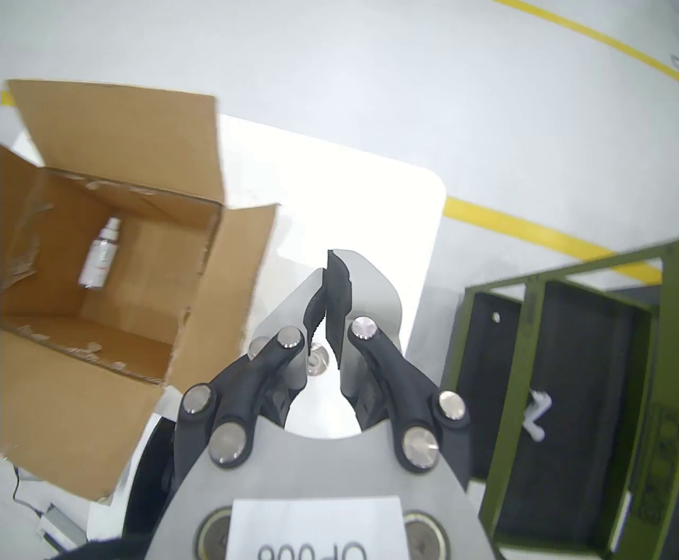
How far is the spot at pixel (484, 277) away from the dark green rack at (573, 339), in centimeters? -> 50.0
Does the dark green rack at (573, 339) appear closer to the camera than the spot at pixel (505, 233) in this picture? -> yes
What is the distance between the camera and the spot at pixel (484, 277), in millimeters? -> 1110
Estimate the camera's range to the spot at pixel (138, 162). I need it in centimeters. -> 32.1
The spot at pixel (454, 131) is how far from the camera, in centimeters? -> 123.0
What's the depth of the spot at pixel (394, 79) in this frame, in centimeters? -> 126.6
